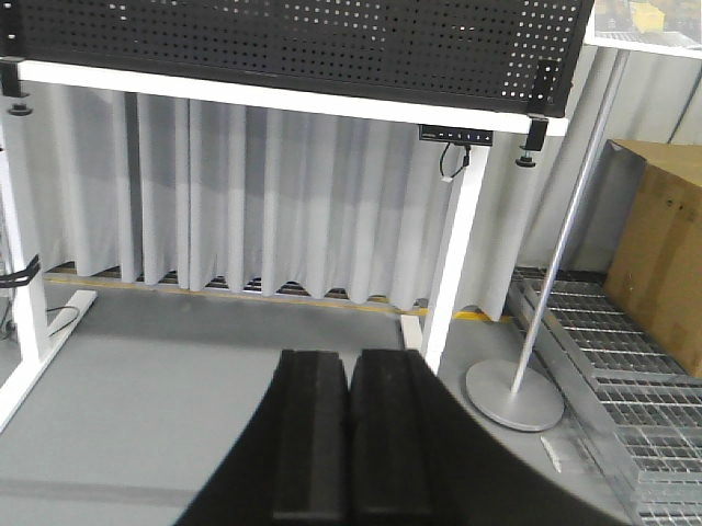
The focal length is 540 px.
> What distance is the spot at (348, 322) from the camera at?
I'd say 1.84 m.
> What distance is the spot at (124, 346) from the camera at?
I'd say 1.59 m.
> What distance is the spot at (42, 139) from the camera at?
I'd say 1.68 m.
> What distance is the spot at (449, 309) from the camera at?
I'd say 1.42 m.
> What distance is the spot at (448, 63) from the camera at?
I'd say 0.92 m.
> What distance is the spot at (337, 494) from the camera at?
I'd say 0.07 m.
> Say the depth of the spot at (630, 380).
It's about 1.43 m away.
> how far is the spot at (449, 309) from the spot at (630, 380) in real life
Estimated: 0.51 m.
